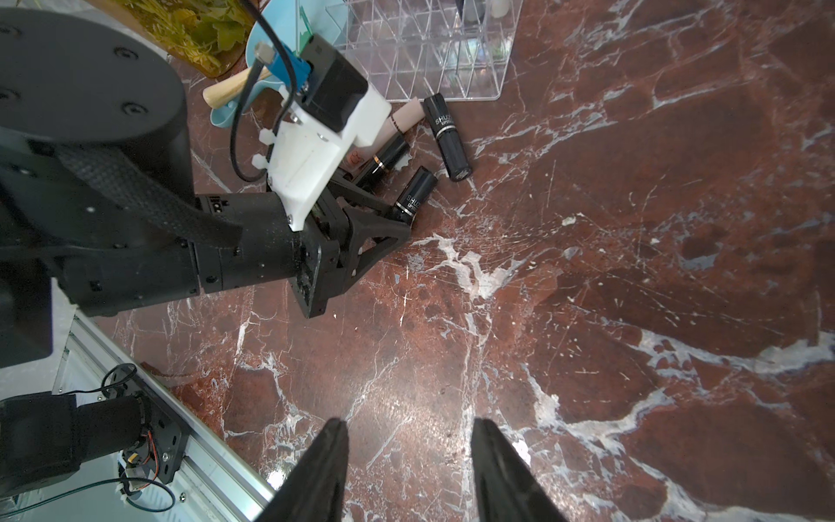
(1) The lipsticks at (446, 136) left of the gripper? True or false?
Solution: false
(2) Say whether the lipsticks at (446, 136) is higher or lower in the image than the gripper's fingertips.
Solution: higher
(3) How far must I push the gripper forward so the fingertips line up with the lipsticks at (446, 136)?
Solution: 20.7 centimeters
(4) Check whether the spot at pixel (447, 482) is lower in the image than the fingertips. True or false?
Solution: true
